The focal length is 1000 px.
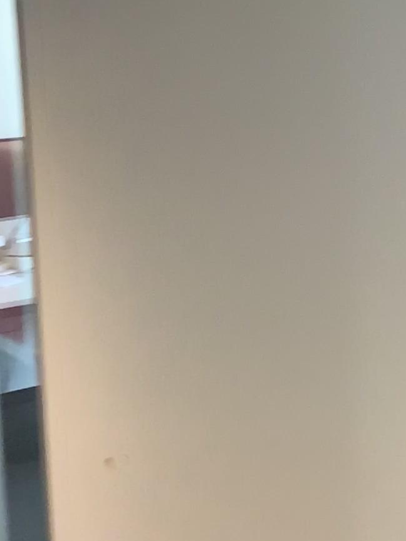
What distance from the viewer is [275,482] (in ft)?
3.67

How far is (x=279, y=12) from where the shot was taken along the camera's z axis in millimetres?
986

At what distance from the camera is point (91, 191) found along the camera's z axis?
139 centimetres

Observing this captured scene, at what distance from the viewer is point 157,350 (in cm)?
130

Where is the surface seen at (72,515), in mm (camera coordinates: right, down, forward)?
(-203, 383, 1611)

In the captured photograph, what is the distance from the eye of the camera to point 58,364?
1.57 m

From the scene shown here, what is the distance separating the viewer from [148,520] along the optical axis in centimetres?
139

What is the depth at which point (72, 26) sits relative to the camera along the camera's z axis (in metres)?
1.37

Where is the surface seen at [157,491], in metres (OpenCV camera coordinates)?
(-0.06, 0.29, 1.36)

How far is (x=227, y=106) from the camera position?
1090 millimetres

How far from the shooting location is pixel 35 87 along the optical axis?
4.91 ft

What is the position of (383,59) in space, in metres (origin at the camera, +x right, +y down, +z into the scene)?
(0.16, -0.19, 0.87)
